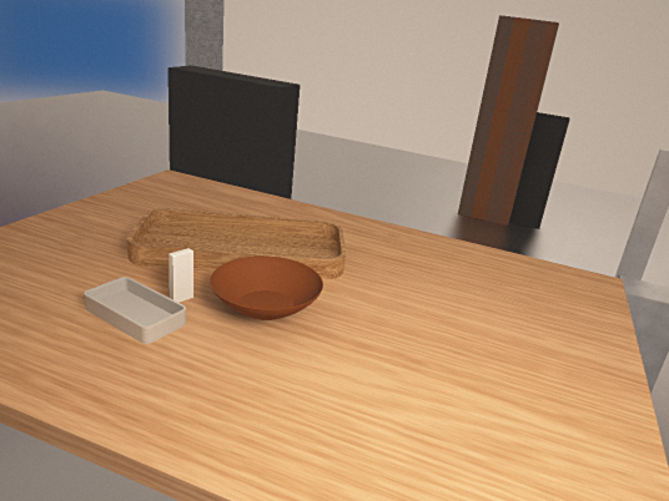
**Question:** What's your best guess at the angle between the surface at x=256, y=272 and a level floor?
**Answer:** about 45 degrees

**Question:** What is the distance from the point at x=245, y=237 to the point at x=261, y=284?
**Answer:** about 17.7 centimeters

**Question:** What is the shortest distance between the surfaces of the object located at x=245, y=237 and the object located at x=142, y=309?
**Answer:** about 7.5 centimeters

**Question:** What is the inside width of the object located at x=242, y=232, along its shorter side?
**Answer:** about 14.4 centimeters

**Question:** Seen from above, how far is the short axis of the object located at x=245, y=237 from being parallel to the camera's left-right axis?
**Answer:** about 85 degrees

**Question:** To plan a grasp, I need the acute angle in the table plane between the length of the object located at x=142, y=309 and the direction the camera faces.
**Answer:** about 59 degrees

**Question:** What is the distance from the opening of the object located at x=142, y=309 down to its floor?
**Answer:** about 1.9 centimeters

